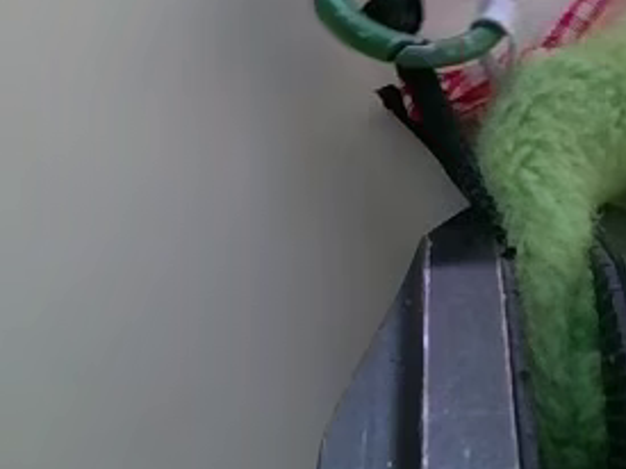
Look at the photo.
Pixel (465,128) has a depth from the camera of 10.7 cm.
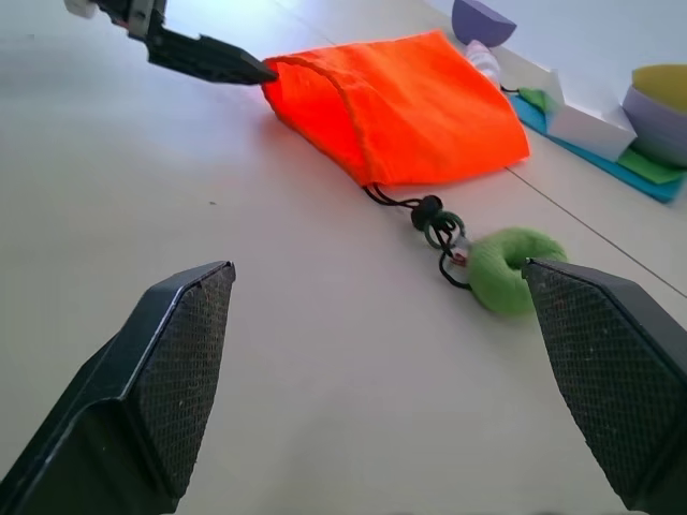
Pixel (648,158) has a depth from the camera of 47.4 cm.
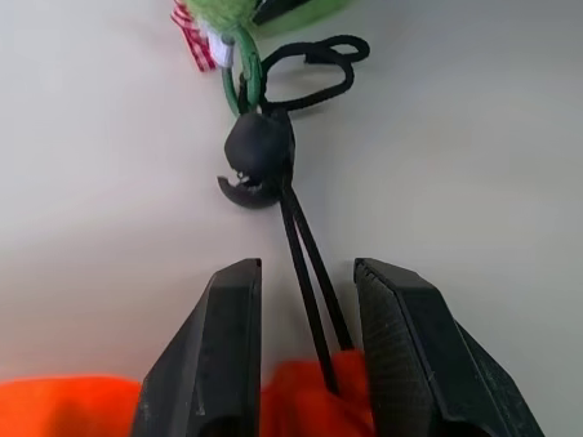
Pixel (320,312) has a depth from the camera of 10.3 cm.
